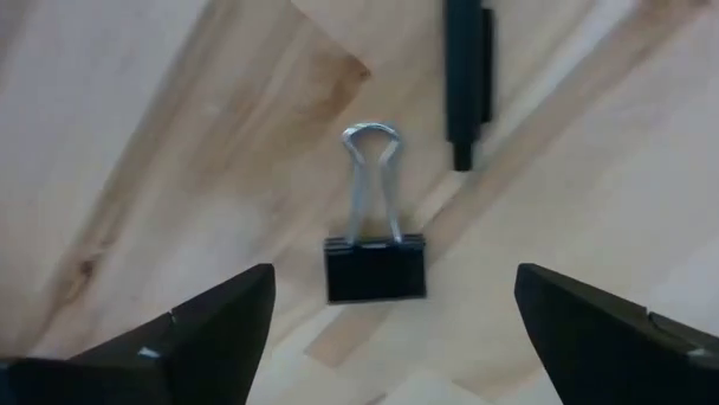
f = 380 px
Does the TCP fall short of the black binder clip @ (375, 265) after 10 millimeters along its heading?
Yes.
